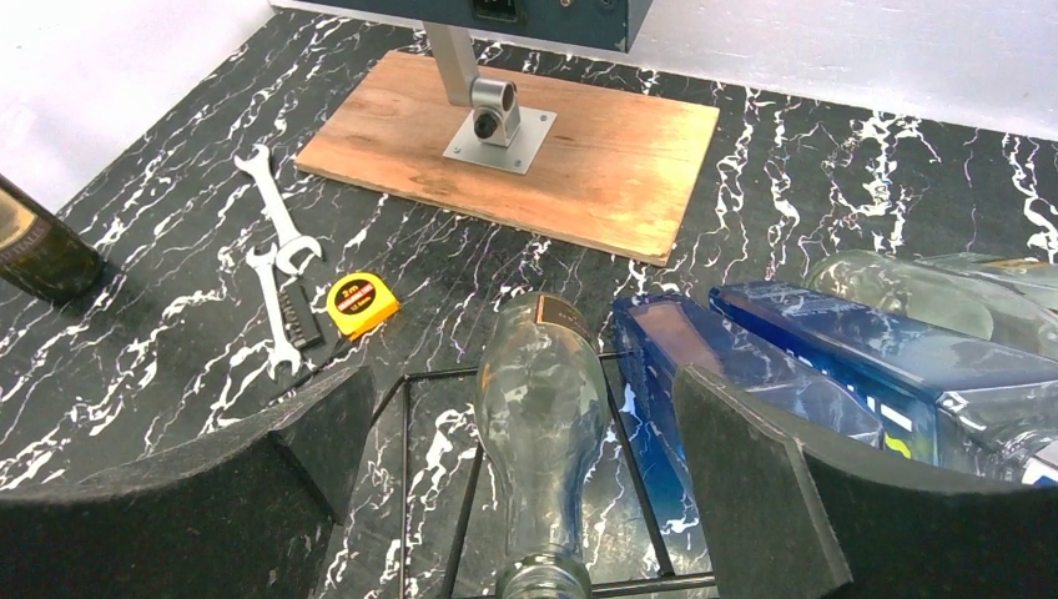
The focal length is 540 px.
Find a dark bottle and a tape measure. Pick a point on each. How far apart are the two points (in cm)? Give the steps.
Dark bottle: pixel (49, 262), depth ≈ 52.8 cm
Tape measure: pixel (362, 302), depth ≈ 50.0 cm
Difference across the image ≈ 32.3 cm
Depth difference = 52.8 - 50.0 = 2.8 cm
Total distance = sqrt(difference across the image^2 + depth difference^2) = sqrt(32.3^2 + 2.8^2) = 32.4 cm
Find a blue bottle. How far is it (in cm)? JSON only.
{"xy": [960, 392], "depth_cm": 18.7}
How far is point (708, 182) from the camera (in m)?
0.56
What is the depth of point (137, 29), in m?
0.71
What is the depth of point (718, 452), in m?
0.12
